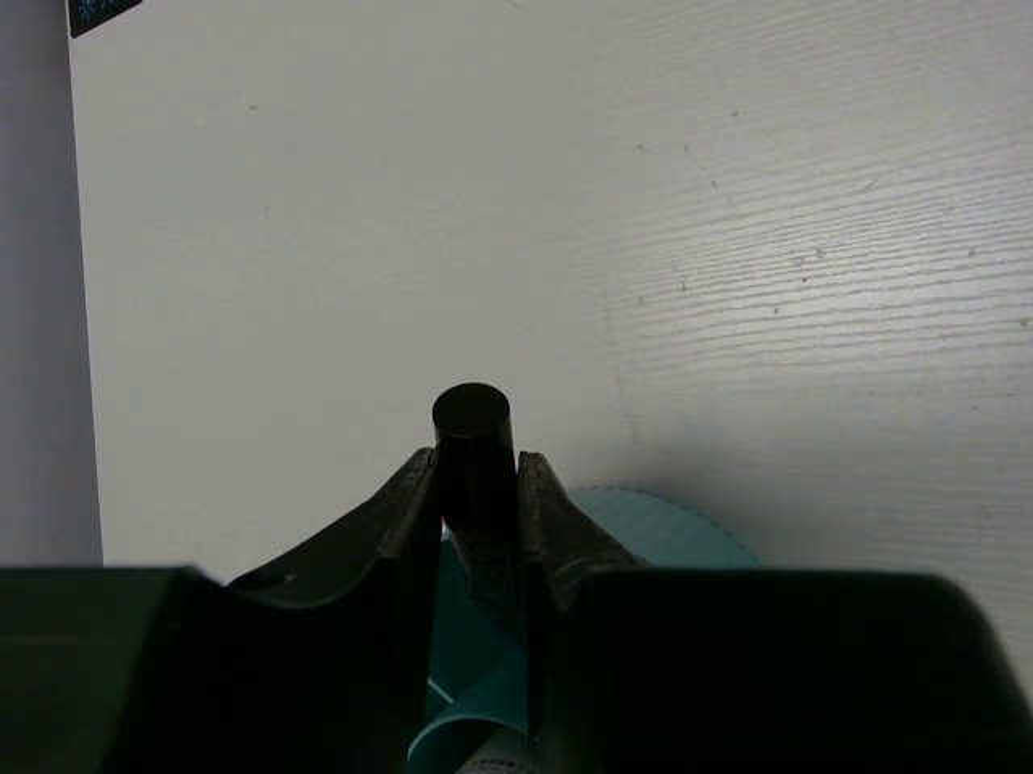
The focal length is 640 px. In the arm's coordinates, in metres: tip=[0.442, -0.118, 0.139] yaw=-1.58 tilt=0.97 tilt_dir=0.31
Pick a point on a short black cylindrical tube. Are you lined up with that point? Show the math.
Short black cylindrical tube: at (472, 423)
Going straight down, the gripper lands at: (619, 439)
Gap right in the picture ≈ 0.009 m (as if seen from straight overhead; perspective puts the point's pixel left of the landing spot)
Gap up in the picture ≈ 0.010 m
Picture right, in the arm's axes = (cos(yaw), sin(yaw)) = (cos(-1.58), sin(-1.58)) = (-0.009, -1.000)
Picture up, in the arm's axes = (-sin(yaw), cos(yaw)) = (1.000, -0.009)
Move = gap right × picture right + gap up × picture up = 0.009 × (-0.009, -1.000) + 0.010 × (1.000, -0.009) = (0.010, -0.009) m
Target = tip + move = (0.442, -0.118) + (0.010, -0.009) = (0.452, -0.127) m
Length of the move = √(0.010² + (-0.009)²) = 0.013 m
Lined up (within 0.02 m)? 0.013 < 0.02, so yes
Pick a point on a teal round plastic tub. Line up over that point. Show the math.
Teal round plastic tub: at (662, 520)
Going straight down, the gripper lands at: (619, 439)
Gap right in the picture ≈ 0.022 m
Gap up in the picture ≈ -0.028 m
Picture right, in the arm's axes = (cos(yaw), sin(yaw)) = (cos(-1.58), sin(-1.58)) = (-0.009, -1.000)
Picture up, in the arm's axes = (-sin(yaw), cos(yaw)) = (1.000, -0.009)
Move = gap right × picture right + gap up × picture up = 0.022 × (-0.009, -1.000) + (-0.028) × (1.000, -0.009) = (-0.028, -0.022) m
Target = tip + move = (0.442, -0.118) + (-0.028, -0.022) = (0.414, -0.140) m
Length of the move = √((-0.028)² + (-0.022)²) = 0.036 m
Lined up before the move (within 0.02 m)? 0.036 ≥ 0.02, so no
